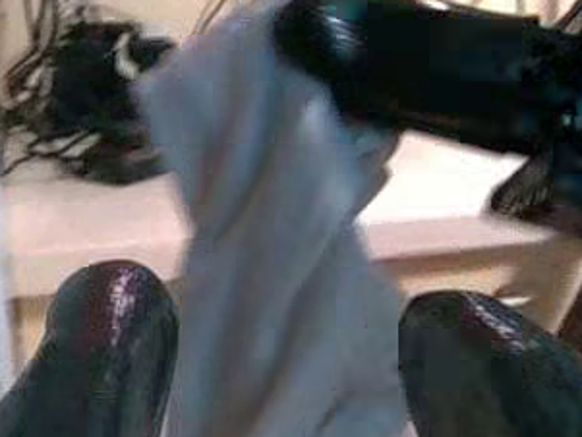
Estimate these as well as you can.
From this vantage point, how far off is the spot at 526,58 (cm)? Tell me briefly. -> It's roughly 18.4cm from the lens.
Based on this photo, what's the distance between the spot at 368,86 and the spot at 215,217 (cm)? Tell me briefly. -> Around 5.2cm.
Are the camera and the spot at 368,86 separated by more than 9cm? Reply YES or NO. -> YES
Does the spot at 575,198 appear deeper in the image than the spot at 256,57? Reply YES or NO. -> NO
